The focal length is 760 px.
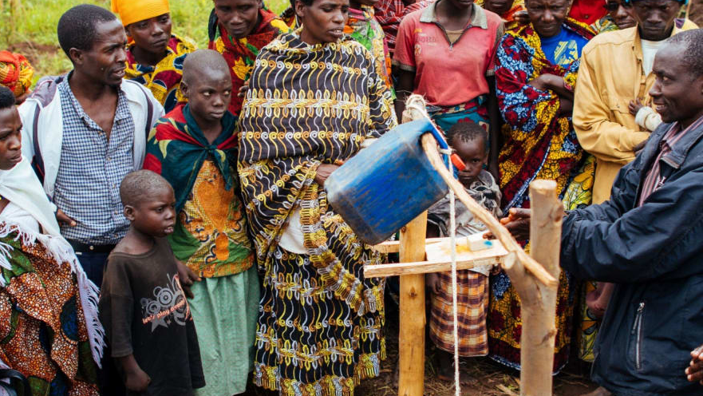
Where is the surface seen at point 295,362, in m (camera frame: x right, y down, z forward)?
(-0.29, 0.87, 4.04)

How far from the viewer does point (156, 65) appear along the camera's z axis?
4.56 metres

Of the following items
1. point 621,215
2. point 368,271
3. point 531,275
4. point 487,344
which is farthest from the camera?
point 487,344

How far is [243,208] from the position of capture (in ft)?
13.2

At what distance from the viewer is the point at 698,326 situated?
2865 millimetres

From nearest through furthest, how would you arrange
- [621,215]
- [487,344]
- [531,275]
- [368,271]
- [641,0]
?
[531,275], [368,271], [621,215], [641,0], [487,344]

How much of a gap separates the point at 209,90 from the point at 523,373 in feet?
7.07

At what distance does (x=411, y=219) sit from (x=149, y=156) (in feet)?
6.11

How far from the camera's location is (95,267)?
3684mm

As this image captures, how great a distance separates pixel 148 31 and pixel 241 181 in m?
1.30

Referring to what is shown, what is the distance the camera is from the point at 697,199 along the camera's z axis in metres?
2.75

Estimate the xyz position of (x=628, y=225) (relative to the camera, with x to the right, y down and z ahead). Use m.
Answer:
(1.05, 0.10, 2.87)

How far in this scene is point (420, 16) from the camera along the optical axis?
182 inches

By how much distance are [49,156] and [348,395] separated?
1.94 metres

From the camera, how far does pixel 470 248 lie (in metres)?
2.40

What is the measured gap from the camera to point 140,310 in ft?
11.5

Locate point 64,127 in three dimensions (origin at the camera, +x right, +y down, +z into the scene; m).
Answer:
(-1.34, -0.33, 3.59)

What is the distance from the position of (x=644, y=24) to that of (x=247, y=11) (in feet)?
6.99

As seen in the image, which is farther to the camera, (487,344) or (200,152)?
(487,344)

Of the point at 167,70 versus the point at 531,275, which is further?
the point at 167,70

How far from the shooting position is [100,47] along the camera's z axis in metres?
3.59

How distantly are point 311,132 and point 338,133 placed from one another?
14 cm

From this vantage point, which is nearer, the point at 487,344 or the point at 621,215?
the point at 621,215
